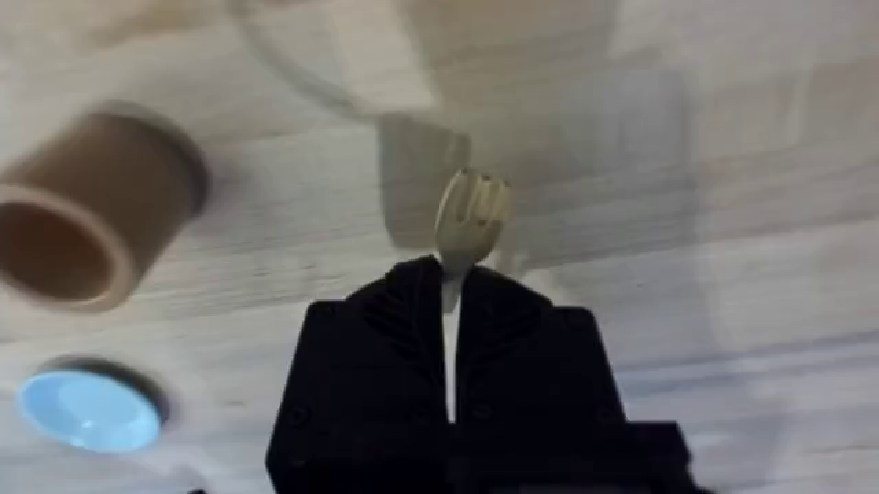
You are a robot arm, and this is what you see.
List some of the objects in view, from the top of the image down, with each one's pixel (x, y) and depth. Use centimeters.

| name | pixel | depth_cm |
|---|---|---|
| brown cup | [87, 214] | 16.4 |
| light blue oval lid | [81, 409] | 31.3 |

